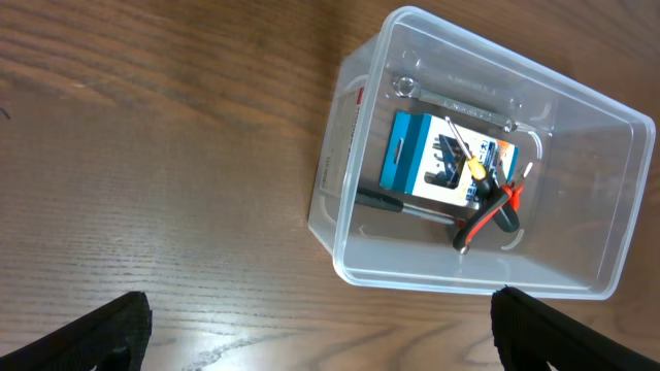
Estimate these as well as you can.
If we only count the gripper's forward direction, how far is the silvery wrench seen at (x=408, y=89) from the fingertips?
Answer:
268 mm.
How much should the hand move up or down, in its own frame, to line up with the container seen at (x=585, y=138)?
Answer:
Down: 43 mm.
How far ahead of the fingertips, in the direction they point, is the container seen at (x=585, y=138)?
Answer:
287 mm.
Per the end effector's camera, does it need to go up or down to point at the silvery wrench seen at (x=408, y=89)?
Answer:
Up.
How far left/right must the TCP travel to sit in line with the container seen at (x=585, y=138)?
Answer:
Right: 282 mm.
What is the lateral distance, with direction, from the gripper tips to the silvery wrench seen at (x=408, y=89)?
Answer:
Right: 75 mm.
